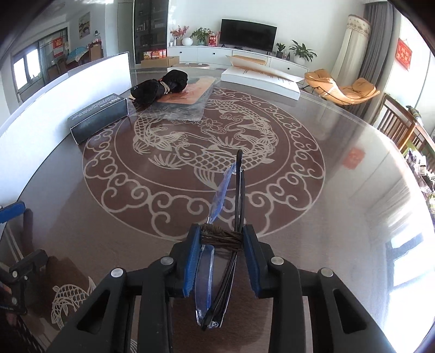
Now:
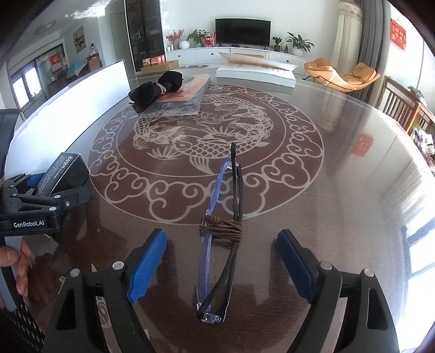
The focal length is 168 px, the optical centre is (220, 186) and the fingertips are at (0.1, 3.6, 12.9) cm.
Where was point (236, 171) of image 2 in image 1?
[240, 184]
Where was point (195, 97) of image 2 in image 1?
[199, 101]
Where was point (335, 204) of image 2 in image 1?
[333, 227]
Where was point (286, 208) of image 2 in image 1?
[288, 230]
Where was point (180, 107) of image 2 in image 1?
[183, 111]
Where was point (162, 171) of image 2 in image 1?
[165, 182]
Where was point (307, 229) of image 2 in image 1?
[306, 251]
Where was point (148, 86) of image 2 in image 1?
[152, 84]
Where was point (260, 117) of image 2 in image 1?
[265, 131]
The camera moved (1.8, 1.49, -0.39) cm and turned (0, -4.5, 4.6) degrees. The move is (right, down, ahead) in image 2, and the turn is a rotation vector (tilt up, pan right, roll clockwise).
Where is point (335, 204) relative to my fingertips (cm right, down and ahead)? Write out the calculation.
Same point in image 1: (333, 227)
Lens distortion: too large to triangulate
Depth: about 13.6 cm
Right of the camera: about 11.3 cm
Down from the camera: about 1.8 cm
Offset = (right, down, depth) - fingertips = (11.3, 1.8, 13.6) - (0.1, 3.6, 12.9) = (11.2, -1.8, 0.7) cm
Is that point where the fingertips would close? no
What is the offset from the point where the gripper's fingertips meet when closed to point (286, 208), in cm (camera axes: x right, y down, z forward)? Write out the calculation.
Same point in image 1: (288, 230)
Lens distortion: too large to triangulate
Depth: about 13.6 cm
Right of the camera: about 5.7 cm
Down from the camera: about 1.9 cm
Offset = (right, down, depth) - fingertips = (5.7, 1.9, 13.6) - (0.1, 3.6, 12.9) = (5.6, -1.7, 0.7) cm
Is that point where the fingertips would close? no
